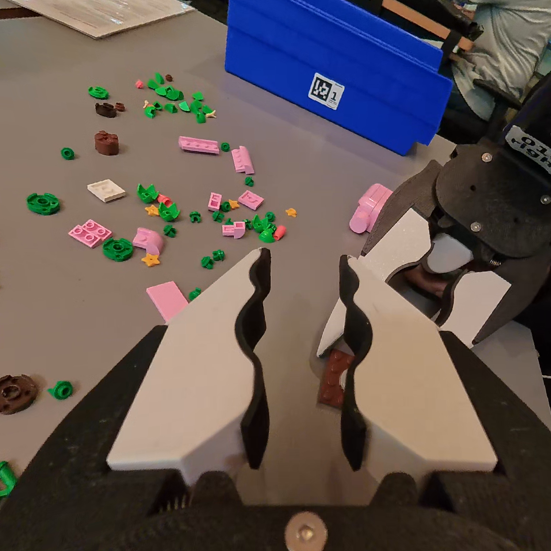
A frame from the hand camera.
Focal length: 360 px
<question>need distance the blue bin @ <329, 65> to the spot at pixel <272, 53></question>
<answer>approx. 72 millimetres</answer>
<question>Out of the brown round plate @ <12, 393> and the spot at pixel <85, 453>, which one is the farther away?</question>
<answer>the brown round plate @ <12, 393></answer>
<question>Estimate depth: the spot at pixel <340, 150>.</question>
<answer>approx. 433 millimetres</answer>
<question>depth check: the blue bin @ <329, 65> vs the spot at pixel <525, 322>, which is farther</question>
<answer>the blue bin @ <329, 65></answer>
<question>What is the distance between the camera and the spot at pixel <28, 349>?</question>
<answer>approx. 175 millimetres</answer>
